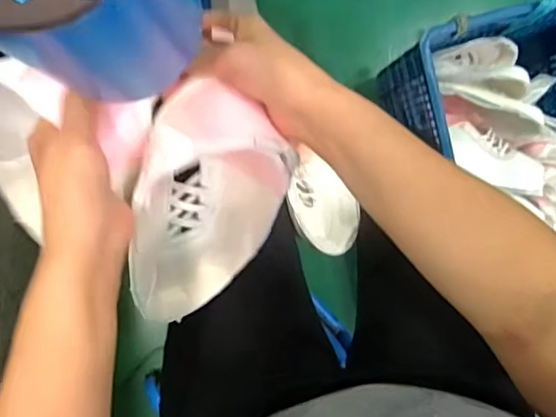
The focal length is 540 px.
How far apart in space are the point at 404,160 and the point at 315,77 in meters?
0.079

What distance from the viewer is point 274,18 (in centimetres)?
114.1

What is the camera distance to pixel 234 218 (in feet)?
1.596

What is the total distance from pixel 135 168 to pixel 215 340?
0.210 meters

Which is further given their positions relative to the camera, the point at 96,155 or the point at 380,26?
the point at 380,26

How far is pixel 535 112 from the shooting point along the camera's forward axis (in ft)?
2.991

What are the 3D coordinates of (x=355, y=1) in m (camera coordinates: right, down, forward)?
(0.157, -0.419, 1.104)

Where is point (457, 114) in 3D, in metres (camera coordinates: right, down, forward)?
(0.316, -0.165, 0.960)

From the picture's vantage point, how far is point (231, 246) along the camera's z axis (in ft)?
1.628

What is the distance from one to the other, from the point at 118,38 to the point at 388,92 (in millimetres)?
849

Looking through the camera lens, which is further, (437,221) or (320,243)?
(320,243)

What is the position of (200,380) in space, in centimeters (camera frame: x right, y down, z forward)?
(-7.2, 15.8, 50.2)

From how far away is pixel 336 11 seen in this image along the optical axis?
3.627ft

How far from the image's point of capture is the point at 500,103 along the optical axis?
3.014 feet

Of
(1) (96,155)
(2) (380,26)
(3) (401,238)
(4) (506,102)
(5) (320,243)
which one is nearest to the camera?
(1) (96,155)

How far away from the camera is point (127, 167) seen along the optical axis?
37.0 cm

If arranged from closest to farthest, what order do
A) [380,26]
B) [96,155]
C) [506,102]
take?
[96,155] → [506,102] → [380,26]

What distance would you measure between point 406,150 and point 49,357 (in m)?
0.252

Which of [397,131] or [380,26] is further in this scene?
[380,26]

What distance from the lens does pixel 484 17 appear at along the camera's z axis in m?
0.902

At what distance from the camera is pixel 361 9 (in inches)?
43.69

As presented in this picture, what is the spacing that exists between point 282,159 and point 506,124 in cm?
69.8

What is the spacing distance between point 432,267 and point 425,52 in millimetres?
562
